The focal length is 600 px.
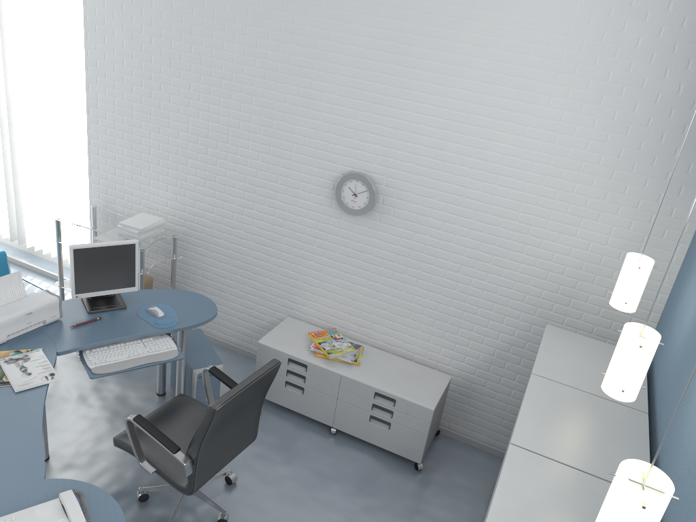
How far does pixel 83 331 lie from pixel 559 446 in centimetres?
250

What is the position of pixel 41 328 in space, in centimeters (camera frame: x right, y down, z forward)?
(-167, 37, 328)

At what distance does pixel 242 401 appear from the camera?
111 inches

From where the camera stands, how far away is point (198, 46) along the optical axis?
3993 mm

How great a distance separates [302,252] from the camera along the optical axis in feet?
13.7

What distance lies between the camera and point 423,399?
144 inches

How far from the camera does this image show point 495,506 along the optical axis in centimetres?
205

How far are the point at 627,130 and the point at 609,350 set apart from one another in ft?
3.77

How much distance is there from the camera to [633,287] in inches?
108

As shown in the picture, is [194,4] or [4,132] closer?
[194,4]

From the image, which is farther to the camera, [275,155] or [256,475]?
[275,155]

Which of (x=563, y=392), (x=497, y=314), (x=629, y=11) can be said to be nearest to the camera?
(x=563, y=392)

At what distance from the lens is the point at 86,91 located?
451 cm

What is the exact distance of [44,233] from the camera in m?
5.29

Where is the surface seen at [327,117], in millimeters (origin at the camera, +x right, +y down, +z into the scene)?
(-126, -896, 3776)

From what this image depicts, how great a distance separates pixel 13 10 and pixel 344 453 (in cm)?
414

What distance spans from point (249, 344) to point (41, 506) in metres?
2.51

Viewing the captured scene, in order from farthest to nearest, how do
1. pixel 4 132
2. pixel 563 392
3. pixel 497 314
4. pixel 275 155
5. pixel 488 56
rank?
pixel 4 132
pixel 275 155
pixel 497 314
pixel 488 56
pixel 563 392

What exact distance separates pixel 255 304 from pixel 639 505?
3434 mm

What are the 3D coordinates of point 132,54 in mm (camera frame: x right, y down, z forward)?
(-1509, -1452, 4229)

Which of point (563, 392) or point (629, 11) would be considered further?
point (629, 11)

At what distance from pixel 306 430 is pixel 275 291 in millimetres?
1012

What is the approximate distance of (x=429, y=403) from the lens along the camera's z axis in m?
3.64
